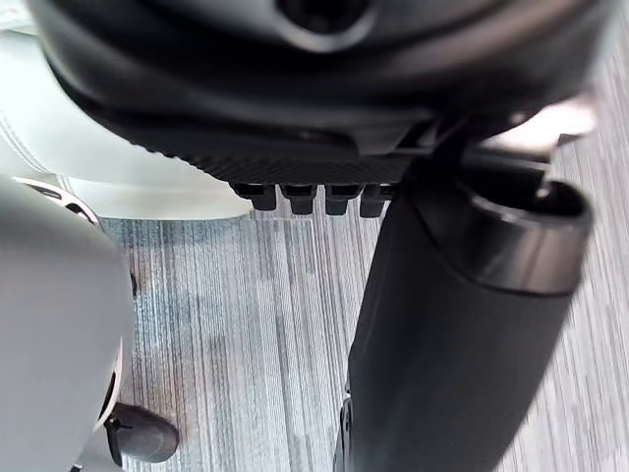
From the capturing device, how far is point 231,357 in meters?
0.560

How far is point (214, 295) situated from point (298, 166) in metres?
0.545

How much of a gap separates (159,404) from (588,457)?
41.25 inches

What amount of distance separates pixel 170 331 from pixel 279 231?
0.904 feet

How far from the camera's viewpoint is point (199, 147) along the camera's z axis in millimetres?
63

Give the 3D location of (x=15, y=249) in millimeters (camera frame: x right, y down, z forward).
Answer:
(-134, -1, 124)

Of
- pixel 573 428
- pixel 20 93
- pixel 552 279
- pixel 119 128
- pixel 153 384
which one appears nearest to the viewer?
pixel 552 279

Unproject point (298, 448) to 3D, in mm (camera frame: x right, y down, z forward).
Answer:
(-57, 395, 585)

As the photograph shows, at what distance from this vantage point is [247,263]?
586mm

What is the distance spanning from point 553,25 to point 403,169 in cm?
3.1

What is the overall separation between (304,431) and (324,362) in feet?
0.452

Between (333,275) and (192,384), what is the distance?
34.1 cm

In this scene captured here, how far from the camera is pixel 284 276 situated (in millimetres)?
608

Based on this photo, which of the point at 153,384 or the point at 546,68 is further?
the point at 153,384

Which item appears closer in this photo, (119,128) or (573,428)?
(119,128)

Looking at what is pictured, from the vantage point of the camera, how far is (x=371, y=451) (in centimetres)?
6.6

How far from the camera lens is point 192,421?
1.731 feet

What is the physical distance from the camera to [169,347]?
0.528 metres

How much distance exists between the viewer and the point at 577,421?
2.422 ft

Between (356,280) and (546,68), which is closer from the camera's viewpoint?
(546,68)

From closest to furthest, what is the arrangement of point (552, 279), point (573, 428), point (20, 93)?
point (552, 279), point (20, 93), point (573, 428)

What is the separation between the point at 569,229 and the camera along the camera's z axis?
3.8 centimetres

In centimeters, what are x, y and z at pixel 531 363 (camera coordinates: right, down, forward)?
(3.2, 1.8, 4.6)
